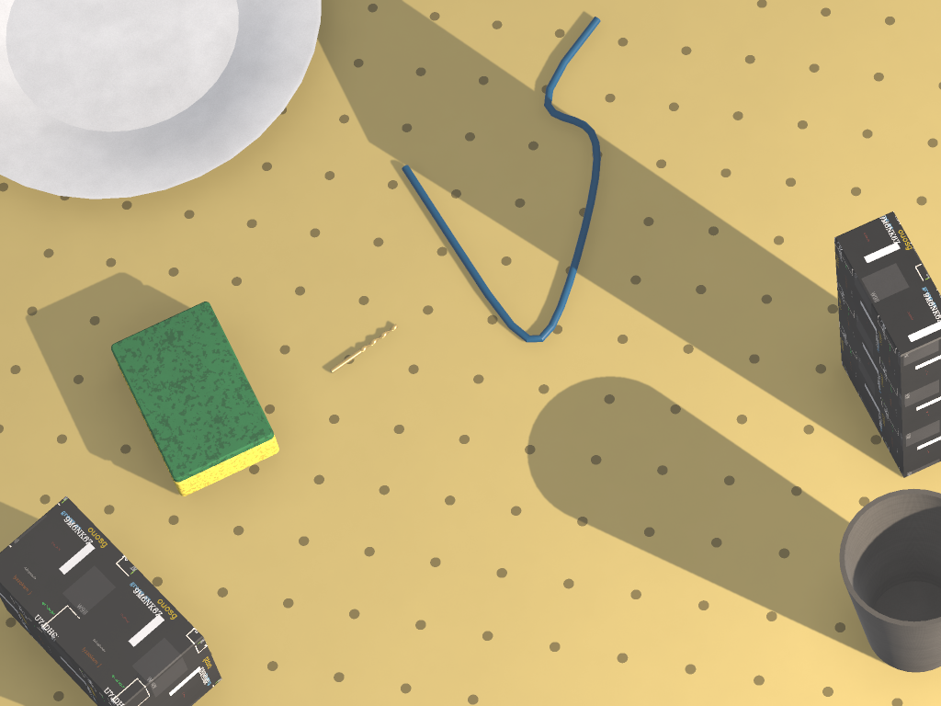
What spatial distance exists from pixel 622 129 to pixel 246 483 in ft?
1.101

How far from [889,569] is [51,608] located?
50.1 cm

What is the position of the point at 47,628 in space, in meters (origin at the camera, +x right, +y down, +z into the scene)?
(-0.252, 0.164, 2.486)

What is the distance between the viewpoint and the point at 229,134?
2.683m

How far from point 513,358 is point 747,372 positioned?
147 mm

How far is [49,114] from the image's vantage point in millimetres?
2716

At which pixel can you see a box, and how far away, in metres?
(891,338), 2.396 metres

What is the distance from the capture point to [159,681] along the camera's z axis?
8.110ft

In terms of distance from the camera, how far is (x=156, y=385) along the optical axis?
2.596 metres

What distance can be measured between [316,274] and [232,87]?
5.73 inches

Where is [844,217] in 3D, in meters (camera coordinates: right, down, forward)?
(0.236, -0.085, 2.627)

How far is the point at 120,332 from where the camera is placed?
264.6cm

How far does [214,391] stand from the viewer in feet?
8.496

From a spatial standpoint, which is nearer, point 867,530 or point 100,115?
point 867,530

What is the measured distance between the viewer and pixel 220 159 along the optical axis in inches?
105.20

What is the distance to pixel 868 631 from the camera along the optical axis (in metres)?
2.450

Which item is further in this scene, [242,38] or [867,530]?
[242,38]

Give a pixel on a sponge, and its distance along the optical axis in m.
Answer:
[195, 398], 2.589 m
